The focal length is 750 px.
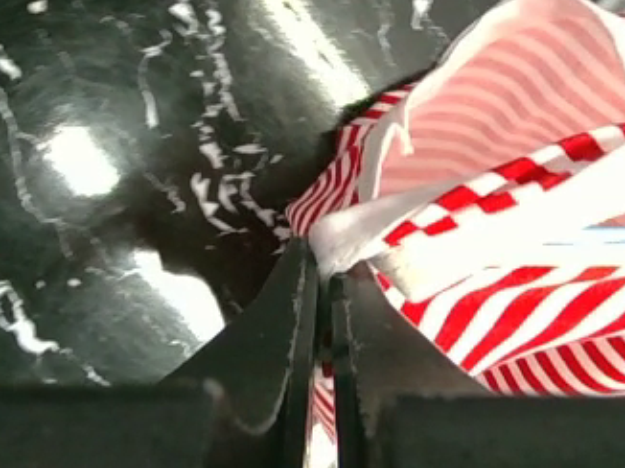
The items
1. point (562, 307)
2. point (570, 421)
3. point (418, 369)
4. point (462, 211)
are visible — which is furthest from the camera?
point (562, 307)

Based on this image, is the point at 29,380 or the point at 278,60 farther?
the point at 278,60

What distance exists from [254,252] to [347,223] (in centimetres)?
26.8

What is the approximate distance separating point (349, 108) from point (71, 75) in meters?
0.153

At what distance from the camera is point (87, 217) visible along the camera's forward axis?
1.201ft

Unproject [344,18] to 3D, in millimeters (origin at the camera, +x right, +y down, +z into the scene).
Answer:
(18, -125, 422)

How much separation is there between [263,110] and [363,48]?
0.074 metres

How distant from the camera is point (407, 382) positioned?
8.0 centimetres

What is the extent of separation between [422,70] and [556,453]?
431 millimetres

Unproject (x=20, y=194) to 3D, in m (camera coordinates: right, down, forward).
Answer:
(-0.136, -0.019, 0.353)

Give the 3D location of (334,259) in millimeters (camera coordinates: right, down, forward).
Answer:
(4, 4, 127)

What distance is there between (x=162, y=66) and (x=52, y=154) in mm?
70

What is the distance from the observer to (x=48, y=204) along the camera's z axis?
14.11 inches

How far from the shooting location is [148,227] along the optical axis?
37.9 cm

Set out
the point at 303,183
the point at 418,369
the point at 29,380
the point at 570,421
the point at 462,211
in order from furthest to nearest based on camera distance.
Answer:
the point at 303,183 → the point at 29,380 → the point at 462,211 → the point at 418,369 → the point at 570,421

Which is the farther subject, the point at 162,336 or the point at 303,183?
the point at 303,183

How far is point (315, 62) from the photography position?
1.362 ft

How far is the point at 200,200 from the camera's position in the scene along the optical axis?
39.0cm

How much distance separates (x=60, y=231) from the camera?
361 millimetres

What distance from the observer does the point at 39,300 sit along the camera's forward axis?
358 mm

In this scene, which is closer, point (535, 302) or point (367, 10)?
point (535, 302)

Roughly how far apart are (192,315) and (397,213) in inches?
10.59

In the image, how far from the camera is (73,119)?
361 millimetres
